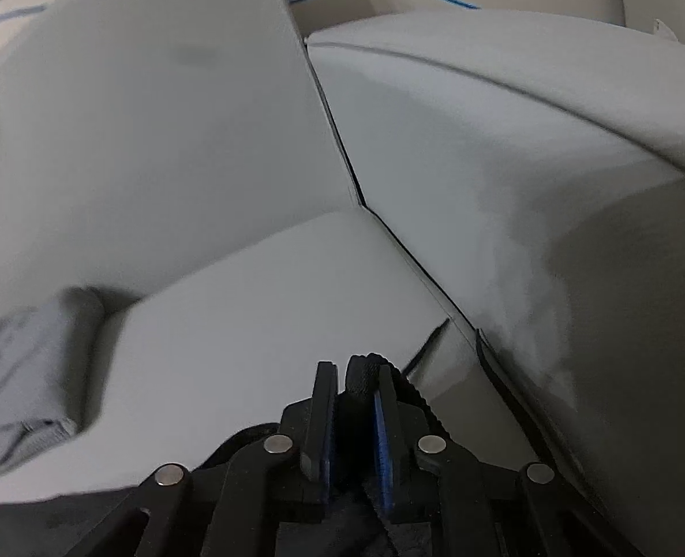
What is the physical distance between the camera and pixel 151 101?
308mm

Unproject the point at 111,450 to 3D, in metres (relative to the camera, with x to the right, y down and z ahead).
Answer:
(-0.224, 0.165, 0.257)

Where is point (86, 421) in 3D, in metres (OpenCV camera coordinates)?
(-0.280, 0.154, 0.289)

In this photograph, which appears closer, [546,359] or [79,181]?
[546,359]

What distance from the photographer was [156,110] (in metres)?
0.315

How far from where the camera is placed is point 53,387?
28.0 centimetres

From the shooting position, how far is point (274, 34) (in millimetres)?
307

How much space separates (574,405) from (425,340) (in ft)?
0.463

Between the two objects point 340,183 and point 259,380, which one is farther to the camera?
point 340,183

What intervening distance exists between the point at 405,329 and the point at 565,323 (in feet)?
0.531

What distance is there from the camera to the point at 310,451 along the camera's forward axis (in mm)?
74

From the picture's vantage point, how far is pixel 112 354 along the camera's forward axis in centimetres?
35.7

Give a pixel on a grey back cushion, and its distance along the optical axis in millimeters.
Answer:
(134, 134), 320 millimeters

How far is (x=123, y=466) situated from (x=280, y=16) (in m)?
0.471

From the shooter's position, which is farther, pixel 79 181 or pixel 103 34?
pixel 79 181

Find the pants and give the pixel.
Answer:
[359, 382]

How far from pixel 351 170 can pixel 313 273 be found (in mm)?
130

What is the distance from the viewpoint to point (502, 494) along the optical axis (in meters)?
0.060

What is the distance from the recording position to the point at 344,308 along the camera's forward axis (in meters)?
0.319
